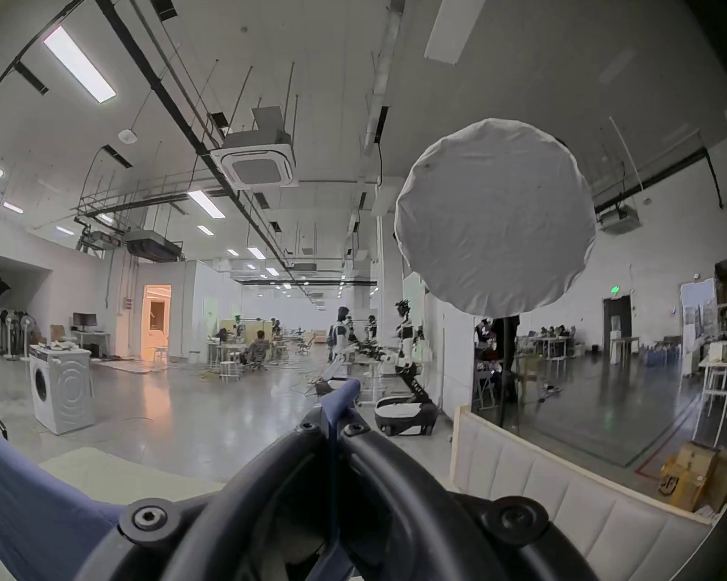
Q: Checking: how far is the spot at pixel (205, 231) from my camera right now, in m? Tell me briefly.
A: Roughly 7.15 metres.
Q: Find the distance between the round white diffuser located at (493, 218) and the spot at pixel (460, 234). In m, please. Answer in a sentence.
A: My estimate is 0.15 metres.
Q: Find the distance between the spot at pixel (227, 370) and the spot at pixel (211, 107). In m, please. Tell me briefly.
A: 5.54 metres or so.
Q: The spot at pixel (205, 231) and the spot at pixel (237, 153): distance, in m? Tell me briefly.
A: roughly 5.68 metres
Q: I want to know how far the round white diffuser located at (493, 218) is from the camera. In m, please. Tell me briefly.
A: Estimated at 0.89 metres.
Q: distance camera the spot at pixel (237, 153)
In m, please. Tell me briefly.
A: Approximately 2.67 metres.
